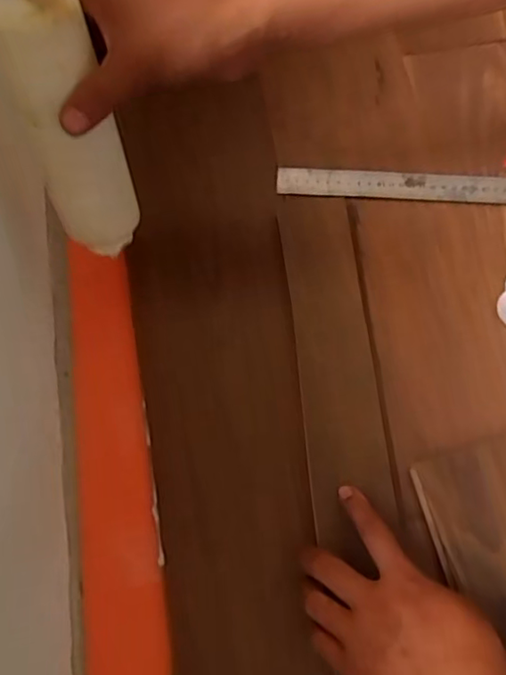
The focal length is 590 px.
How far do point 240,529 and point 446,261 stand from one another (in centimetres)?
30.0

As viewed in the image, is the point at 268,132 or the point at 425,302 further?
the point at 268,132

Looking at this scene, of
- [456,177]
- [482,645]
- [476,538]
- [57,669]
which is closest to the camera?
[482,645]

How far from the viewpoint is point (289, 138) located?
592 mm

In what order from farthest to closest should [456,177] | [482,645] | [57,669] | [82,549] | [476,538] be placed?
1. [57,669]
2. [456,177]
3. [82,549]
4. [476,538]
5. [482,645]

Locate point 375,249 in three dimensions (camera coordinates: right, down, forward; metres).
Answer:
(0.114, -0.082, 0.547)

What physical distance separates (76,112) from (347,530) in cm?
34.3

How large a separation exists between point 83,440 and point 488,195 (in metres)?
0.433

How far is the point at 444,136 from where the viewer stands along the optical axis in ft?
1.932

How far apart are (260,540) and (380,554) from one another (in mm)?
109

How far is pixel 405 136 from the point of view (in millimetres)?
593

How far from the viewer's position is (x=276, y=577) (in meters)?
0.474

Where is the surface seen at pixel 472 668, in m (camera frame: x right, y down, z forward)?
(0.127, 0.191, 0.338)

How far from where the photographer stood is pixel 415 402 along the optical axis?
488 millimetres

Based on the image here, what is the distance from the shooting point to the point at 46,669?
2.122 feet

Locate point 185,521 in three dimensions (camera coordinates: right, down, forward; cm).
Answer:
(-5.4, 14.8, 48.2)

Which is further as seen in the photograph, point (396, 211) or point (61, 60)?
point (396, 211)

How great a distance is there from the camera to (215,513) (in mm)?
482

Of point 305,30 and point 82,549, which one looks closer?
point 305,30

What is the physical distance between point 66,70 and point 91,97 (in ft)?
0.069

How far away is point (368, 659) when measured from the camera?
1.206ft

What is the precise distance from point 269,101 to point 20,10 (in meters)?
0.266

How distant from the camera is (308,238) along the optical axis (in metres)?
0.549
